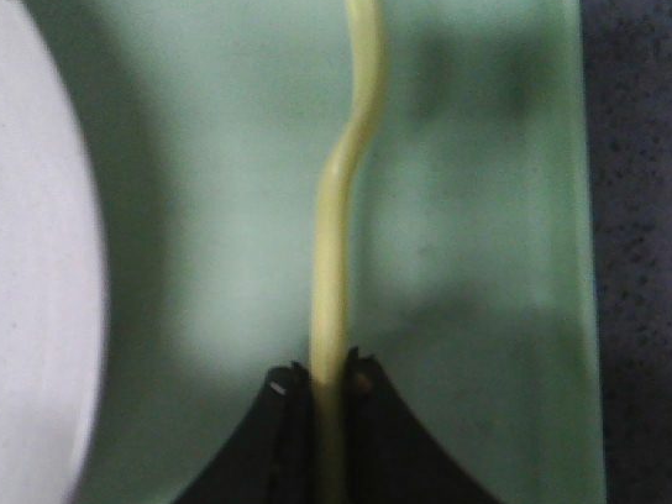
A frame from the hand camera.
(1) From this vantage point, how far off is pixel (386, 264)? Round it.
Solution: 14 centimeters.
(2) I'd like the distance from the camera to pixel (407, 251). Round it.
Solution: 14 centimeters.
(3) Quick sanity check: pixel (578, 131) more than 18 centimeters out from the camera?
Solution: No.
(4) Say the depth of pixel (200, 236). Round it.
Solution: 14 centimeters.
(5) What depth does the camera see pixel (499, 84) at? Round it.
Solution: 14 centimeters.
